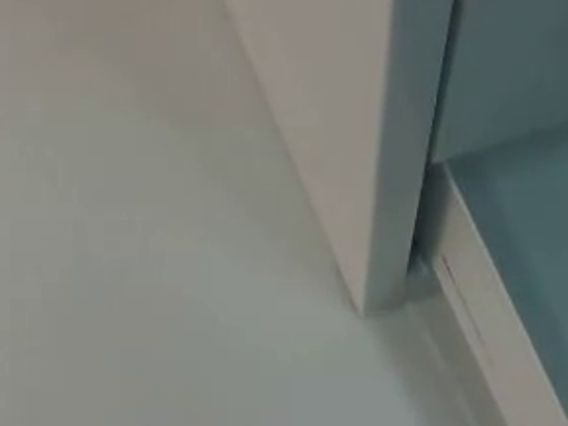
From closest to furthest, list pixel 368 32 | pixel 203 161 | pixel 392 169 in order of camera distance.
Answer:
1. pixel 368 32
2. pixel 392 169
3. pixel 203 161

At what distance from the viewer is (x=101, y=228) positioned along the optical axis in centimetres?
45.3

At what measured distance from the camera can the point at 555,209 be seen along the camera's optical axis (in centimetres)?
43.5

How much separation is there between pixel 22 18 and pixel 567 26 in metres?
0.269

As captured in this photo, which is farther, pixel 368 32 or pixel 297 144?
pixel 297 144

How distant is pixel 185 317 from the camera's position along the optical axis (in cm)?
43.5

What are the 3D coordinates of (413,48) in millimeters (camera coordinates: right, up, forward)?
(29, 37, 270)

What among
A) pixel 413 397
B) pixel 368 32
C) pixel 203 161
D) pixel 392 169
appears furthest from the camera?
pixel 203 161

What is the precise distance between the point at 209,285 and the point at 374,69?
0.173 m

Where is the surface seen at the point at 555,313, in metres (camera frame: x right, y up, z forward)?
(0.096, -0.035, 0.420)

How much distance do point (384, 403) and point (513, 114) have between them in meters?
0.132

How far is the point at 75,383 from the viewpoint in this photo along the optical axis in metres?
0.424

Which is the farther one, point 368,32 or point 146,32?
point 146,32

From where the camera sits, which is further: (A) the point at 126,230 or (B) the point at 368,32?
(A) the point at 126,230

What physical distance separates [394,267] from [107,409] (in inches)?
4.36

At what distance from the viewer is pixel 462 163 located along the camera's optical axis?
350 millimetres

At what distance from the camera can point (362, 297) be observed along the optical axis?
0.414 metres

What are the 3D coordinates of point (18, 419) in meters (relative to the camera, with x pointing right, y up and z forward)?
(-0.089, -0.070, 0.419)

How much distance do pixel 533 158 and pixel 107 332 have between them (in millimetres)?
167

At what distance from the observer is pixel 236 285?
1.443 feet

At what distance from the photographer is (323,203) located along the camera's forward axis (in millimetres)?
422

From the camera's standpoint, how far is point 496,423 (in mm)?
412

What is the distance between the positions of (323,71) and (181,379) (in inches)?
5.29
